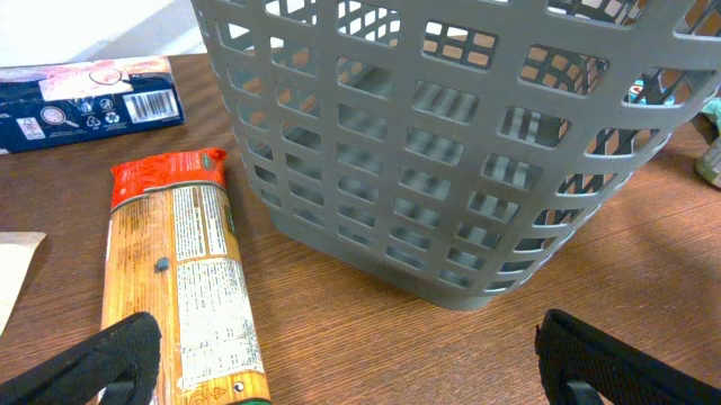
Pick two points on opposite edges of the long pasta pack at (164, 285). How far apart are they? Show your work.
Real size: about 8.7 cm
Edge pixels: (103, 297), (242, 271)
Size in pixels = sqrt((242 - 103)^2 + (297 - 271)^2) = 141 px
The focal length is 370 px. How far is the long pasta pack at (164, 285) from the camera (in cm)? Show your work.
Depth = focal length * real size / size in pixels = 370 * 8.7 / 141 = 22.8 cm
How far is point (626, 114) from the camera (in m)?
0.121
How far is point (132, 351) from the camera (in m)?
0.082
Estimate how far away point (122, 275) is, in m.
0.238
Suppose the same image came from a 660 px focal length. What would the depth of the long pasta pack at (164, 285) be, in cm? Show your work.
Depth = focal length * real size / size in pixels = 660 * 8.7 / 141 = 40.7 cm
